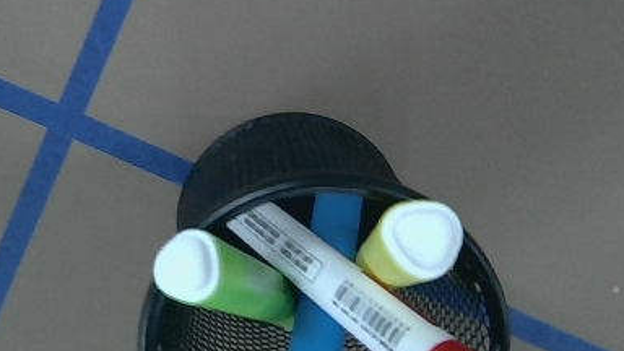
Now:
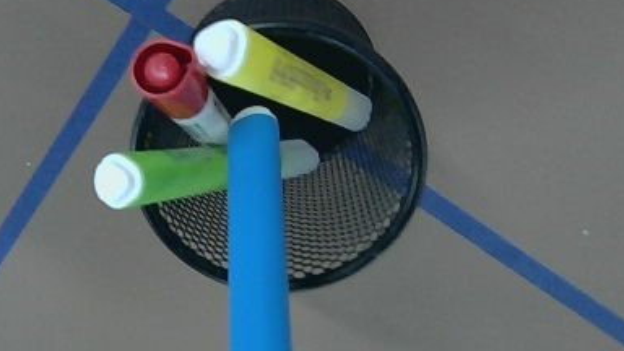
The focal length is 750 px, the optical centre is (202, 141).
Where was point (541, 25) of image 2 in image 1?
[512, 61]
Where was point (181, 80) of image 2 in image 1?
moved
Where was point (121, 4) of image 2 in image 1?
[32, 116]
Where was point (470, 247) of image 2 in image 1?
hidden
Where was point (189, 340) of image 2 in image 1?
out of view
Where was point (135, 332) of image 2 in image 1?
out of view
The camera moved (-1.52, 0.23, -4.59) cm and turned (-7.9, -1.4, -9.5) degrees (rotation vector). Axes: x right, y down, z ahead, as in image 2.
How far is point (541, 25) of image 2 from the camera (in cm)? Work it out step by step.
In image 1: (512, 61)
Lens distortion: small
Without the rotation = (512, 61) rotated by (7.9, 1.4, 9.5) degrees = (558, 9)
Parallax in x = 558 − 541 = 17 px
Pixels from centre = 558 − 202 = 356 px
Depth = (focal length × move right − pixels from centre × move ahead) ÷ parallax = (750 × (-1.52) − 356 × (-4.59)) ÷ 17 = (-1140 − (-1634.04)) ÷ 17 = 494.04 ÷ 17 = 29.1 cm
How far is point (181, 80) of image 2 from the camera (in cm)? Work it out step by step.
In image 1: it moved, so can't triangulate
Depth ≈ 19.0 cm
